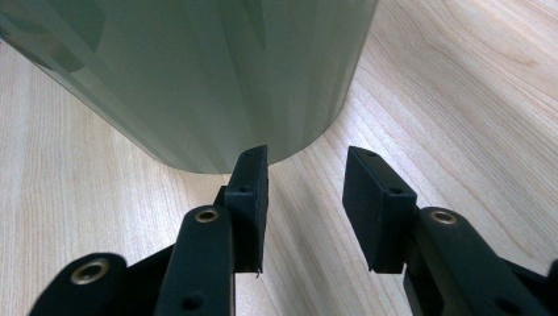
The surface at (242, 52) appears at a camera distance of 3.6 inches.
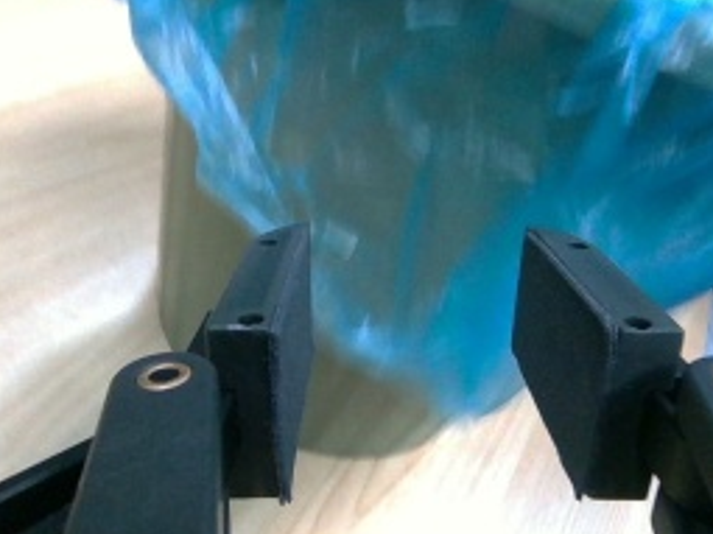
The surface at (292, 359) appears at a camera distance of 3.3 inches.
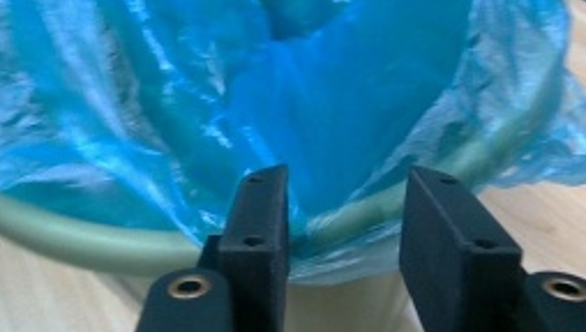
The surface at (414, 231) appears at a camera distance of 3.7 inches.
